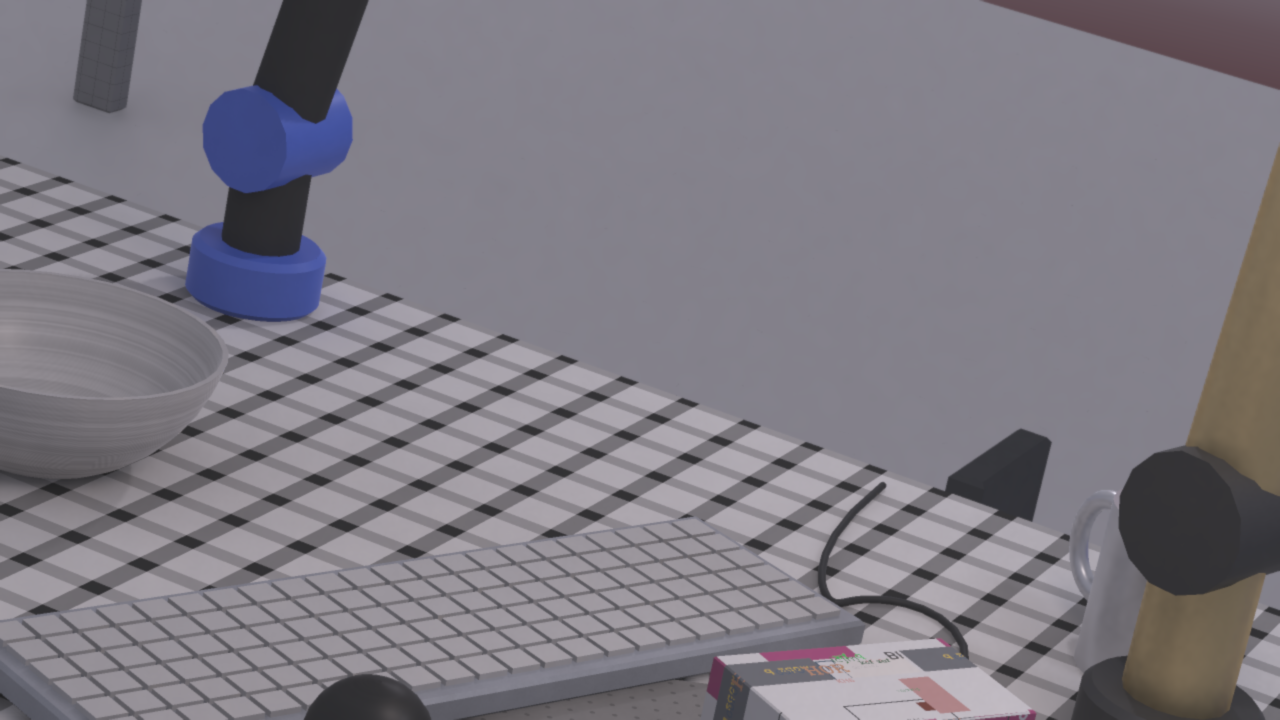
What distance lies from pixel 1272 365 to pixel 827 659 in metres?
0.245

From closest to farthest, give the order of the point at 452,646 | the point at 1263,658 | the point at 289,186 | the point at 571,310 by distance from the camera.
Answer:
the point at 452,646
the point at 1263,658
the point at 289,186
the point at 571,310

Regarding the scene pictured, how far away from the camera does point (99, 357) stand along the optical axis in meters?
1.867

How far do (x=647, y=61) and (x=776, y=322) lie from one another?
1.137 metres

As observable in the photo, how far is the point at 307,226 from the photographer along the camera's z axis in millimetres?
4471

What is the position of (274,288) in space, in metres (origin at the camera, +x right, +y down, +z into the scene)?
(-0.206, -0.040, 2.036)

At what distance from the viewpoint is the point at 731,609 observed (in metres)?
1.743

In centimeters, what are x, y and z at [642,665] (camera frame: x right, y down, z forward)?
(0.1, 14.1, 167.1)

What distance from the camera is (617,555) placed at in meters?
1.775

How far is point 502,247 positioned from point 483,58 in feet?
2.863

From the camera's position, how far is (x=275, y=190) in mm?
2032

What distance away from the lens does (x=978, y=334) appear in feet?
14.998

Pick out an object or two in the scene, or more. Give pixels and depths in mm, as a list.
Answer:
- keyboard [426, 630]: 1650 mm

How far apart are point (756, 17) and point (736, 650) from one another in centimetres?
425.4

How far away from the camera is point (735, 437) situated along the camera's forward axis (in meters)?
2.015

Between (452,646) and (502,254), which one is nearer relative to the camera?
(452,646)

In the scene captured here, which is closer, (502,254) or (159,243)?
(159,243)

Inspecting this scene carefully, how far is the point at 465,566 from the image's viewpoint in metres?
1.727
